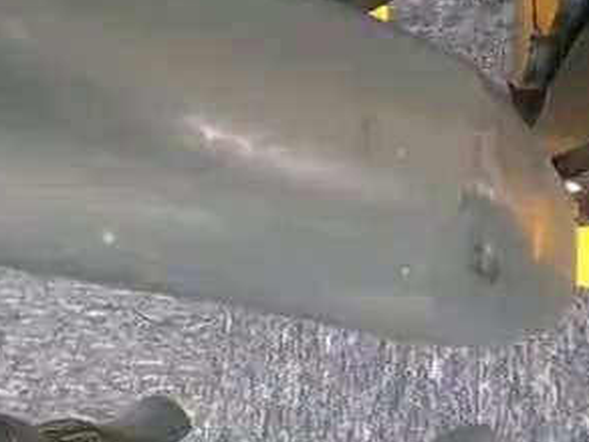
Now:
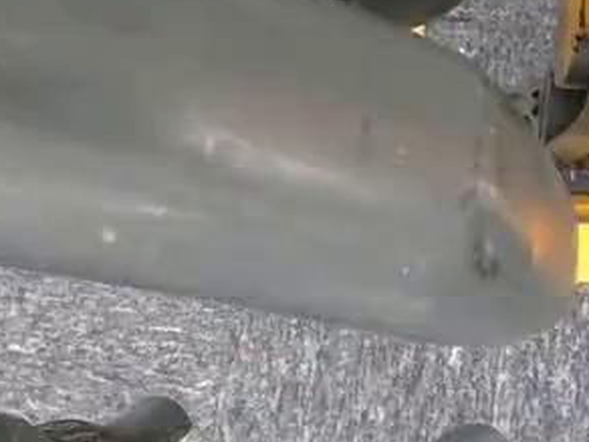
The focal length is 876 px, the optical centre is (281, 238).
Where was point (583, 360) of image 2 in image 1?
[562, 363]
